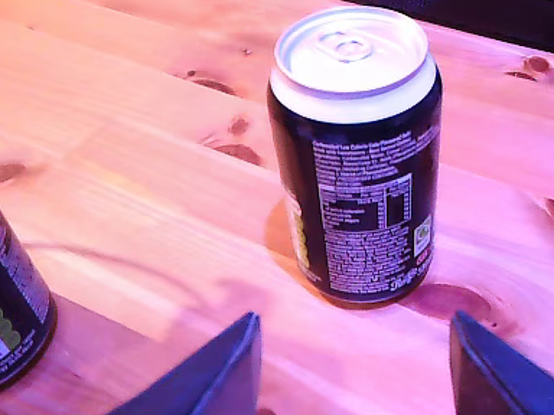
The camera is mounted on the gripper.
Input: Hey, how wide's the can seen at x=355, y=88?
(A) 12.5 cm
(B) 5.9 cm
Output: (B) 5.9 cm
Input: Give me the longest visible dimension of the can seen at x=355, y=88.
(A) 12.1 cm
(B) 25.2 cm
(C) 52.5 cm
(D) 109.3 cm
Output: (A) 12.1 cm
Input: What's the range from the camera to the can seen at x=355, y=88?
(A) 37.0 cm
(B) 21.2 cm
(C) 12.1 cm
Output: (B) 21.2 cm
